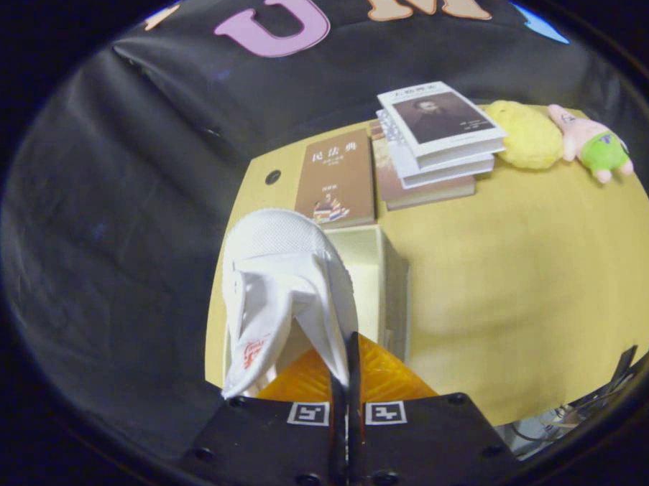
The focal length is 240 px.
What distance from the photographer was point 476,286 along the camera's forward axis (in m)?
0.296

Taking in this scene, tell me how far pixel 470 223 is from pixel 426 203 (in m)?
0.090

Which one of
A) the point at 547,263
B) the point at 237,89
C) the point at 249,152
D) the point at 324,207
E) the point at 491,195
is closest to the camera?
the point at 547,263

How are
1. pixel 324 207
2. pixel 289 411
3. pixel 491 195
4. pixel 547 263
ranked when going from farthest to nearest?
1. pixel 324 207
2. pixel 491 195
3. pixel 547 263
4. pixel 289 411

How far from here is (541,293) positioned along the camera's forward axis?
0.785 ft

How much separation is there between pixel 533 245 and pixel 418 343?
0.861 ft

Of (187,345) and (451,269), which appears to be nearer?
(451,269)

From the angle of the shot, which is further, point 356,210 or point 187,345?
point 187,345

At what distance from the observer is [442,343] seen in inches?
11.25

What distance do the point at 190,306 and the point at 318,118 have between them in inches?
34.32

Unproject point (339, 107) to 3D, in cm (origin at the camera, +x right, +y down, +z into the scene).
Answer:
(3.6, -52.3, 66.7)

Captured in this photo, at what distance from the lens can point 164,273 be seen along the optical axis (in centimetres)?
64.6

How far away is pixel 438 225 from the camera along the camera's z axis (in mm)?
363

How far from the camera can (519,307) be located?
250 millimetres

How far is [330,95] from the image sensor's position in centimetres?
62.1

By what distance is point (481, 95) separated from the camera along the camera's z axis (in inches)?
17.98

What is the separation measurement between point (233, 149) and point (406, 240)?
0.836 m

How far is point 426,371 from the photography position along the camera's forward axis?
0.276m

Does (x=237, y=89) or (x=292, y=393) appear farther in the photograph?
(x=237, y=89)

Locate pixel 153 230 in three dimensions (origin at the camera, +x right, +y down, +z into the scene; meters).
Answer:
(-0.570, -0.053, 0.629)

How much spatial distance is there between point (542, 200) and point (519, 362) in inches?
12.71

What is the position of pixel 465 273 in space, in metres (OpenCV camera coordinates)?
(0.214, 0.052, 0.312)

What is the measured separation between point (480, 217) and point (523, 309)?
0.625 ft
